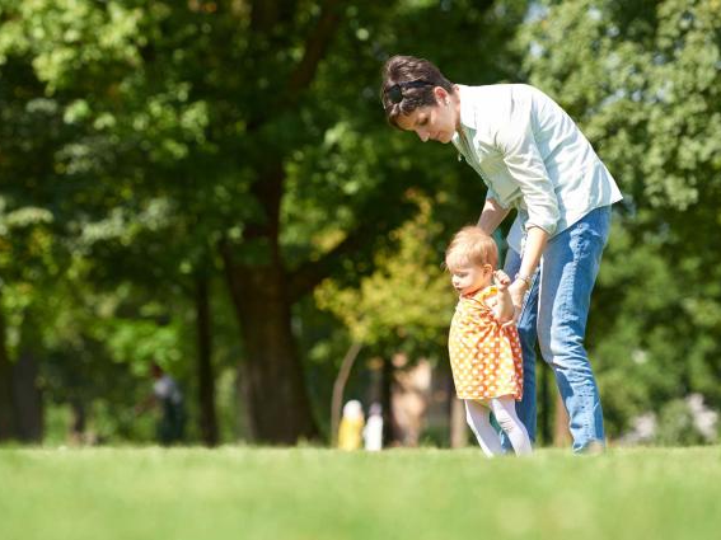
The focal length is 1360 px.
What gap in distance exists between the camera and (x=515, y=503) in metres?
3.90

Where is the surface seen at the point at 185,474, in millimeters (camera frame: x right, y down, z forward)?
(-587, 685, 4523)

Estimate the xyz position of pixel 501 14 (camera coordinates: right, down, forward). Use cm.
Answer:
(219, -397, 2113)

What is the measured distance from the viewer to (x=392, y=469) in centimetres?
489

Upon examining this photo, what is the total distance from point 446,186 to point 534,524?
17.7m

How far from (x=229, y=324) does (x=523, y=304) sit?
26855 millimetres

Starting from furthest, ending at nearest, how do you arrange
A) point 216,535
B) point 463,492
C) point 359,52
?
point 359,52
point 463,492
point 216,535

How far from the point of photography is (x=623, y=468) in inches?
197

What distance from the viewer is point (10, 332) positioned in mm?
34339

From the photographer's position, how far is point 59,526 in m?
3.57

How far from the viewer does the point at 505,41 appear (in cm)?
1997

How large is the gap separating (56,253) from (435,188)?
6.23m

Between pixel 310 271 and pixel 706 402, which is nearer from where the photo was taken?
pixel 310 271

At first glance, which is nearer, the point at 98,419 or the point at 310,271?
the point at 310,271

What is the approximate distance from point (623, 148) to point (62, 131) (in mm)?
9849

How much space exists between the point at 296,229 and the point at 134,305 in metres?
8.78

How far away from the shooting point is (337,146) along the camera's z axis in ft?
63.3

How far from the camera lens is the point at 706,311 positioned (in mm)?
35116

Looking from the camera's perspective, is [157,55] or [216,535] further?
[157,55]

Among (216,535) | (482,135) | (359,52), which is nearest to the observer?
(216,535)

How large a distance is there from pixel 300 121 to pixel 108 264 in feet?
17.8

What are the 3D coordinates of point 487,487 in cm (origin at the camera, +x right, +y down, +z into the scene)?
(40, 68, 426)

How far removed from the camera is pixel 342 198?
2045 cm
